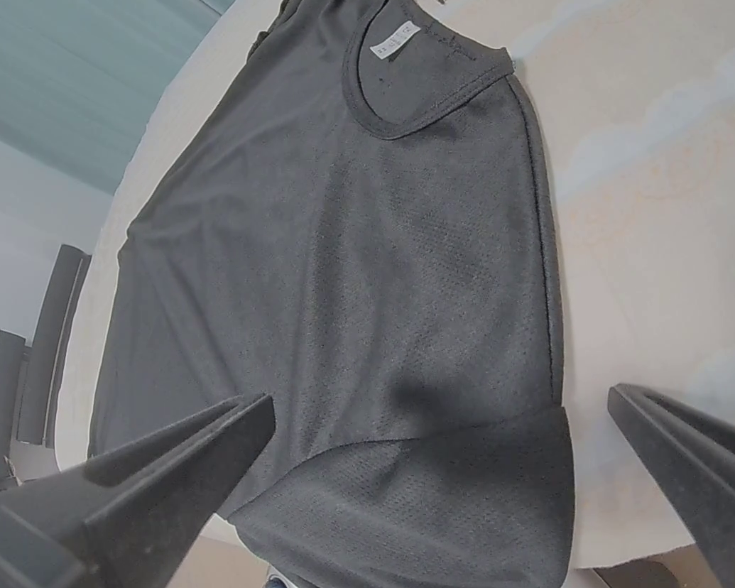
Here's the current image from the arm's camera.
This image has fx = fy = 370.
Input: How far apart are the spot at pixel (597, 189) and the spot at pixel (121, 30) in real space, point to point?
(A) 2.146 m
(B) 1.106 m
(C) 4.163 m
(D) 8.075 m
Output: A
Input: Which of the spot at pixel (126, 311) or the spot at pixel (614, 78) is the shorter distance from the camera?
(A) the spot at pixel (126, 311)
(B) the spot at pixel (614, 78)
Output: B
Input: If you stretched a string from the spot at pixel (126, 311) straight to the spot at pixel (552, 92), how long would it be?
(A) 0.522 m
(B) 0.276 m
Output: A
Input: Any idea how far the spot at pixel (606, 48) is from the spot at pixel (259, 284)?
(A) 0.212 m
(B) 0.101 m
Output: A
